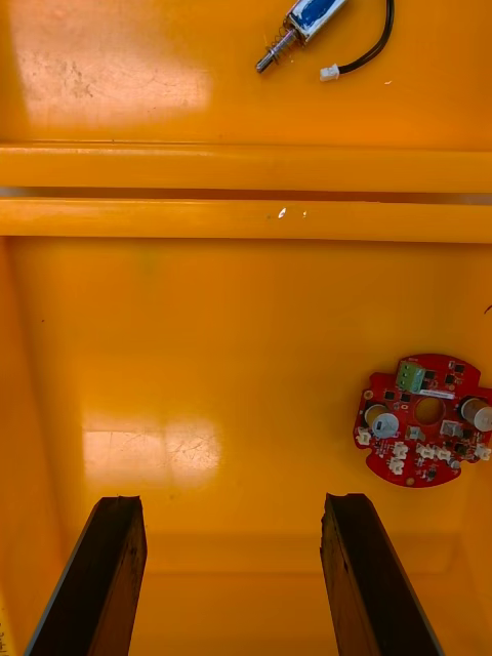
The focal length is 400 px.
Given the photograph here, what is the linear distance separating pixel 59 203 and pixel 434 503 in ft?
1.010

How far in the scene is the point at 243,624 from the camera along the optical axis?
0.284 m

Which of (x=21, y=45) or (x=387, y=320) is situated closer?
(x=21, y=45)

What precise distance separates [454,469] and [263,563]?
157 millimetres

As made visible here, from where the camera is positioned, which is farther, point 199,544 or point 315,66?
point 199,544

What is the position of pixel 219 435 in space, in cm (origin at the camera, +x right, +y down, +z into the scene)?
(-1.1, 7.8, 26.7)

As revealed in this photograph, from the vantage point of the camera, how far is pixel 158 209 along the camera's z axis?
158 millimetres

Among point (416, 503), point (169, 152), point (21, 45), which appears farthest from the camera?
point (416, 503)

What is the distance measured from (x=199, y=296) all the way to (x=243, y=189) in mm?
91

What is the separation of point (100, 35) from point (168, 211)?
107 millimetres

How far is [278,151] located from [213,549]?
0.925ft

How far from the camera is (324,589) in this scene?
0.988 feet

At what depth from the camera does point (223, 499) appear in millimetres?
285

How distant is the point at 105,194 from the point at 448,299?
7.81 inches

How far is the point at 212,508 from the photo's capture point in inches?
11.33

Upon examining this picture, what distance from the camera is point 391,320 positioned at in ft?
0.792

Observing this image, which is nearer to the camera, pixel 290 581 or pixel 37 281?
pixel 37 281

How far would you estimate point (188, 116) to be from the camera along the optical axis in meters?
0.204

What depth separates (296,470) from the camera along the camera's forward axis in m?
0.277

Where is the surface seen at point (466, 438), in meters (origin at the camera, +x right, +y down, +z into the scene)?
(0.146, 0.076, 0.252)

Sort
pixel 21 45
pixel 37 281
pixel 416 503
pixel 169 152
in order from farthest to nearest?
pixel 416 503, pixel 37 281, pixel 21 45, pixel 169 152

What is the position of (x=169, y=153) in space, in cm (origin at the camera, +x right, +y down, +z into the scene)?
(-2.5, -6.2, 15.1)

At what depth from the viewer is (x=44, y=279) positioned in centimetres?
23.1
